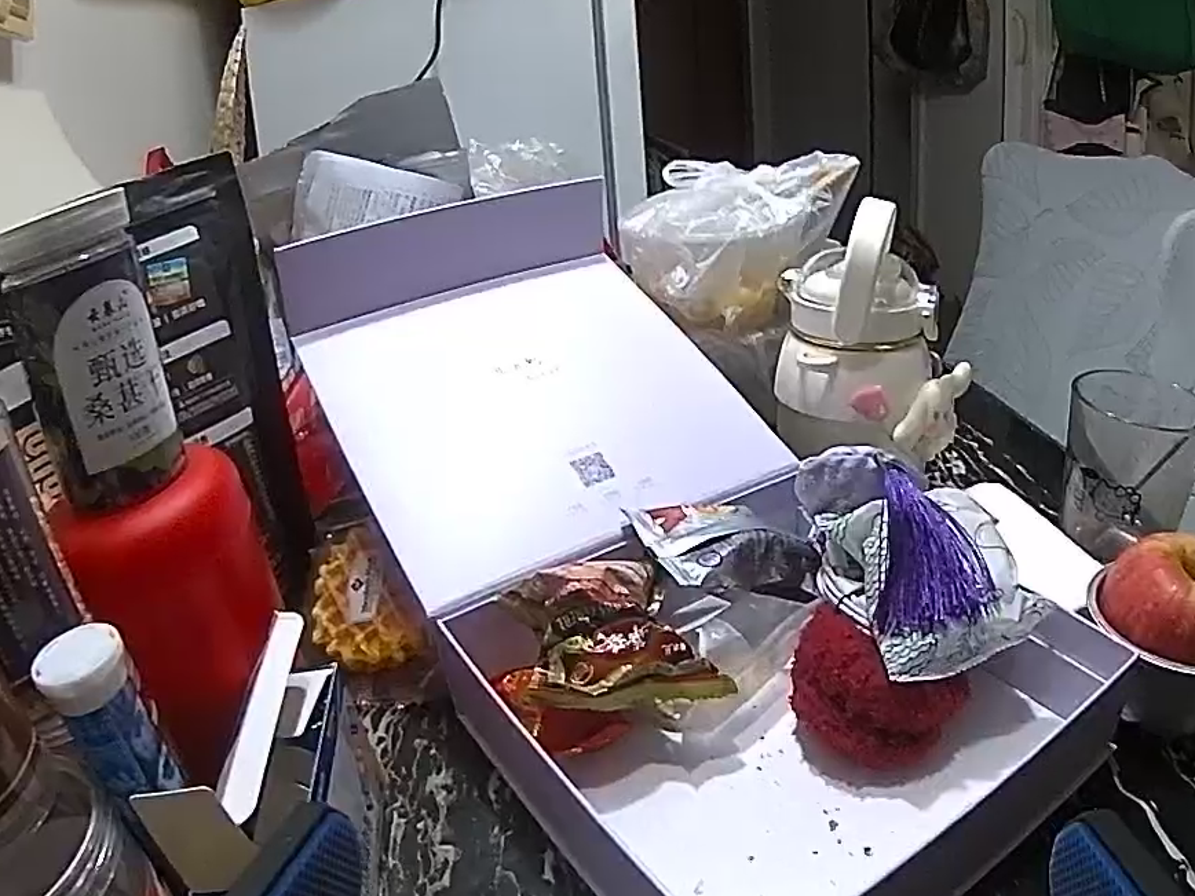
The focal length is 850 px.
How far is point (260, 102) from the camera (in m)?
0.853
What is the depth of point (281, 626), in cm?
29.9
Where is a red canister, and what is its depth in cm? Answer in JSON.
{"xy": [170, 570], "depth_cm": 27.8}
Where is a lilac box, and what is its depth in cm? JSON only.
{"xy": [507, 395], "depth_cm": 45.7}
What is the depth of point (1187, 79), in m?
1.749
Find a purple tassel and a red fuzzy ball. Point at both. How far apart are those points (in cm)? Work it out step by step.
Purple tassel: at (935, 570), depth: about 33.7 cm
Red fuzzy ball: at (881, 726), depth: about 33.8 cm
Gap in the image plane: about 6.7 cm
Depth gap = 33.8 - 33.7 = 0.1 cm
Straight-line distance = sqrt(gap in the image plane^2 + depth gap^2) = sqrt(6.7^2 + 0.1^2) = 6.7 cm
